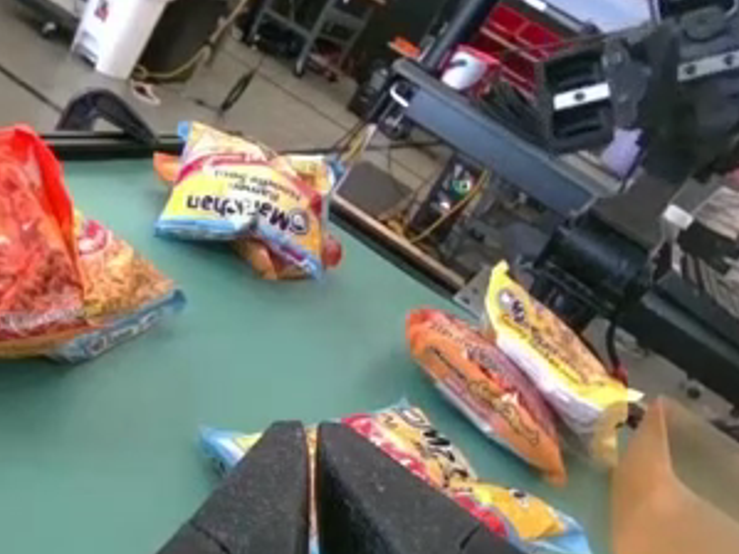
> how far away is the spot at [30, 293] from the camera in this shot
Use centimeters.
32.3 centimeters
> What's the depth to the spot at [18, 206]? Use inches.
13.3 inches
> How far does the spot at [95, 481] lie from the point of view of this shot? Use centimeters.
31.9 centimeters
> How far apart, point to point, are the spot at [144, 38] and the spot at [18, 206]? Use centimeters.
357.2 centimeters
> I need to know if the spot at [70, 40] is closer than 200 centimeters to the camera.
No
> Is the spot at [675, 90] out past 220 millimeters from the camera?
Yes
